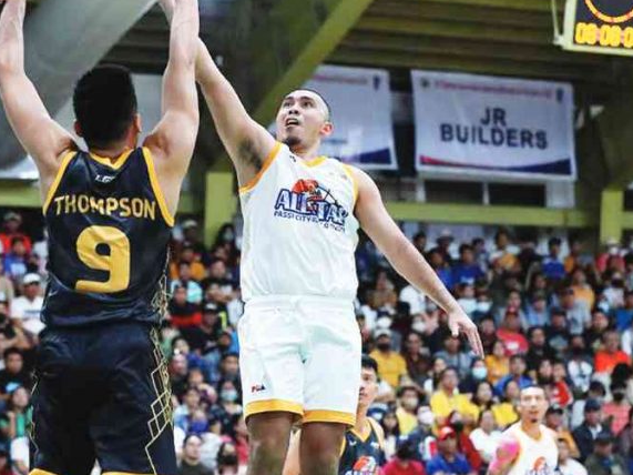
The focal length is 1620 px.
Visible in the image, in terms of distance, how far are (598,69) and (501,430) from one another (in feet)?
26.7

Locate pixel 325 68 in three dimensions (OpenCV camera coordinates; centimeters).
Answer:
(13, -253, 2433)

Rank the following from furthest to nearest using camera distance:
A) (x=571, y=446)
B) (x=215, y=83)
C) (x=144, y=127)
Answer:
1. (x=144, y=127)
2. (x=571, y=446)
3. (x=215, y=83)

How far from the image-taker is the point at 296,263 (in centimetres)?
764

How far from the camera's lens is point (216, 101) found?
734 cm

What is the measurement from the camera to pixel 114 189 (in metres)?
6.05

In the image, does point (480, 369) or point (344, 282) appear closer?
point (344, 282)

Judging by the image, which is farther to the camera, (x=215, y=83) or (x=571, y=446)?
(x=571, y=446)

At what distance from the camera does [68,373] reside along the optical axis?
5941mm

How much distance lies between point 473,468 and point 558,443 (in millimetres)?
1043

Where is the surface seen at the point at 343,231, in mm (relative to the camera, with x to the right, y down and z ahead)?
(128, -29, 7832)

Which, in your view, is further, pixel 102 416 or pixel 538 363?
pixel 538 363

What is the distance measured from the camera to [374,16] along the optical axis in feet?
77.6

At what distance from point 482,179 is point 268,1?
17.6 feet

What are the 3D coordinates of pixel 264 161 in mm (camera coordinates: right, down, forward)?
(-247, -359, 7686)

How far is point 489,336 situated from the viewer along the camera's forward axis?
22147 mm

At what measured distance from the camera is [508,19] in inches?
951

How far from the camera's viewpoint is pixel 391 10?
23.6 meters

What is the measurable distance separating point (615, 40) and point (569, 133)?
32.6 ft

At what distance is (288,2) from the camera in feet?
70.3

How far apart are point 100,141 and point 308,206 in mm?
1726

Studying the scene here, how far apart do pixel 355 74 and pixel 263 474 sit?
1734 cm

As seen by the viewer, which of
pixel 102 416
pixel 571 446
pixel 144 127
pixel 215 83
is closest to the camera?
pixel 102 416
